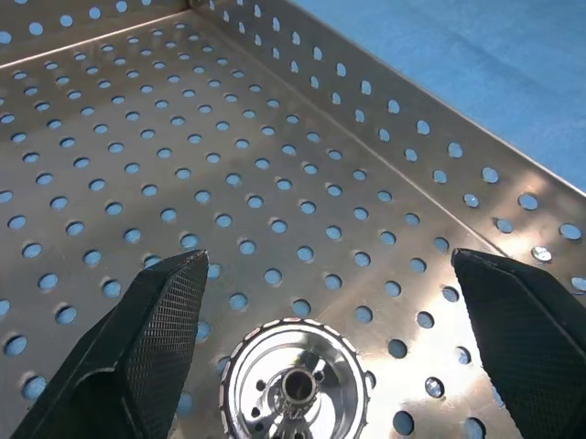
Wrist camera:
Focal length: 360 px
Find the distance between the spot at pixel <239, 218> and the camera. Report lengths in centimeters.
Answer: I'd say 18.7 cm.
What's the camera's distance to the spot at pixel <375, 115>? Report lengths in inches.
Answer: Somewhere near 8.1 in.
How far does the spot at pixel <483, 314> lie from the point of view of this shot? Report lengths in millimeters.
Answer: 86 mm, roughly.
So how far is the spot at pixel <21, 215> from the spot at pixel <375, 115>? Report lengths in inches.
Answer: 7.6 in or so.
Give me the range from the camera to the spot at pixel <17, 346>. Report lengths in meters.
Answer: I'd say 0.145 m.
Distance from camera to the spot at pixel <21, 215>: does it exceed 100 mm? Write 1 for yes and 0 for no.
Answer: 1
